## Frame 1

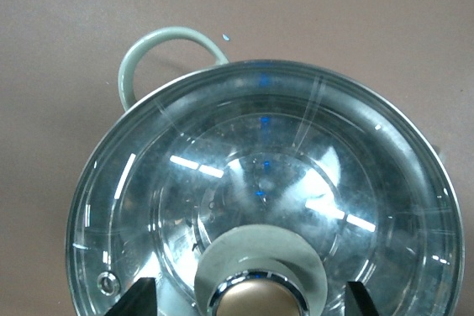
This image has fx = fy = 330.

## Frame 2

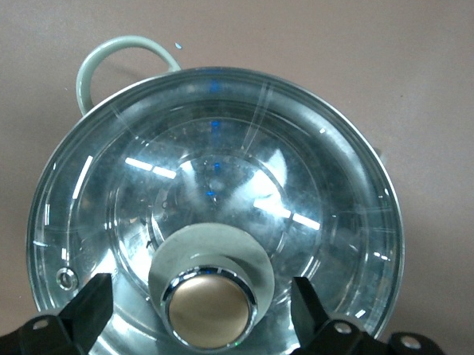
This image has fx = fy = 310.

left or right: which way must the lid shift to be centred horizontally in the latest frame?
right
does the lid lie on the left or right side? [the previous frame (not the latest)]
left
